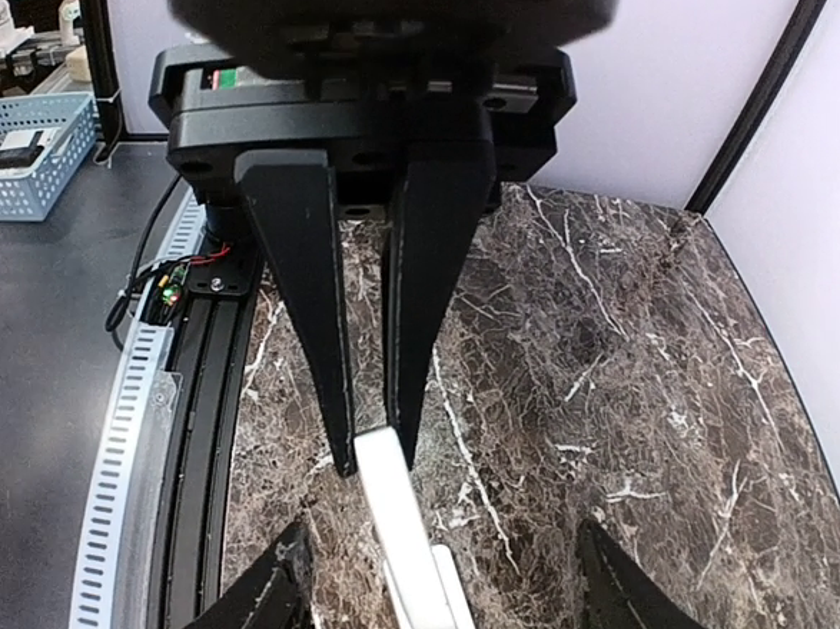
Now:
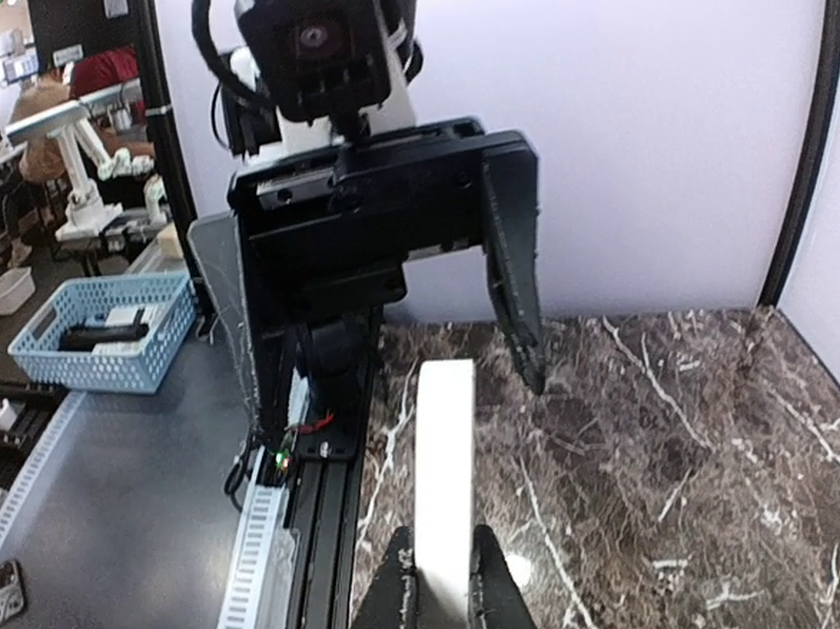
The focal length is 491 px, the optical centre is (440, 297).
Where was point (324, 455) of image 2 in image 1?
[215, 291]
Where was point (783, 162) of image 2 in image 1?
[742, 76]
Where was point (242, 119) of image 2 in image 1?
out of view
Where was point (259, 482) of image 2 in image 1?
[143, 319]
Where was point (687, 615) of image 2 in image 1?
[587, 506]
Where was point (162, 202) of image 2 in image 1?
[76, 24]
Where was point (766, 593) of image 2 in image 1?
[667, 496]
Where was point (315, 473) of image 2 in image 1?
[204, 311]
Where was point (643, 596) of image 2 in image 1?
[543, 479]
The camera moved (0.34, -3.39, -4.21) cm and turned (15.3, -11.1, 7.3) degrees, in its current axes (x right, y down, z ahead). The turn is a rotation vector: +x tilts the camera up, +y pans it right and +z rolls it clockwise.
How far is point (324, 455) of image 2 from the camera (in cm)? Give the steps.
In image 1: (215, 291)
Lens distortion: too large to triangulate
Estimated depth ~ 53.6 cm
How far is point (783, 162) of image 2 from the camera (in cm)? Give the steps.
In image 1: (742, 76)
Lens distortion: too large to triangulate
Estimated depth ~ 66.8 cm
